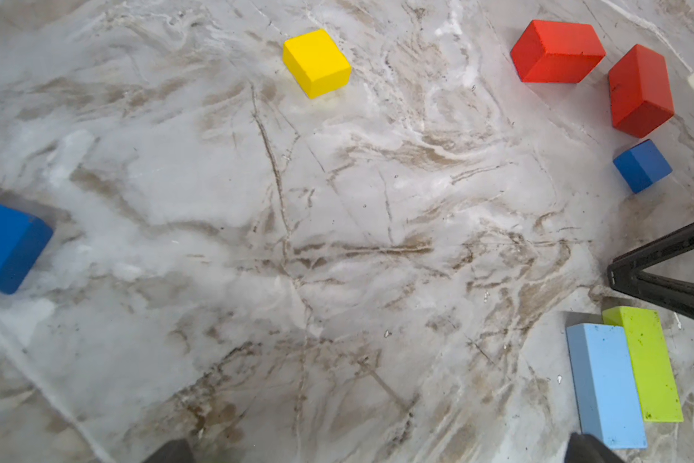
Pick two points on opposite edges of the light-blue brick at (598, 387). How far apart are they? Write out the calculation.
True size ≈ 3.3 cm
Edge pixels: (575, 392), (635, 381)
Size in the image = √((635 − 575)² + (392 − 381)²) = 61 px
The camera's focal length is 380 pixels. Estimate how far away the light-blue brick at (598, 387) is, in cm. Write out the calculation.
Depth = focal length × true size / size in the image = 380 × 3.3 / 61 = 20.6 cm
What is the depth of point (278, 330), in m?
0.181
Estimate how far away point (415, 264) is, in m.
0.214
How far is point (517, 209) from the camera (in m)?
0.249
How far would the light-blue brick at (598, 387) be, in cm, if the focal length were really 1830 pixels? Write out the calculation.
Depth = focal length × true size / size in the image = 1830 × 3.3 / 61 = 99.0 cm
